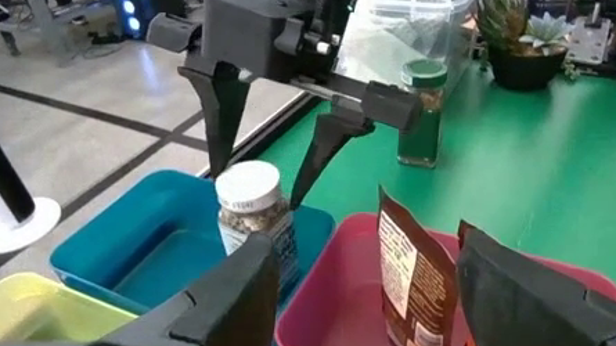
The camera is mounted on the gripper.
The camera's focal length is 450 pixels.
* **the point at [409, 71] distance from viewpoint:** 0.435 m
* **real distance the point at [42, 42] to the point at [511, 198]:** 3.848 m
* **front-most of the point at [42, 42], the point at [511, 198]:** the point at [511, 198]
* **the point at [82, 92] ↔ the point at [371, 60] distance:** 2.593 m
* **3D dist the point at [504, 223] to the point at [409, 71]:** 0.171 m
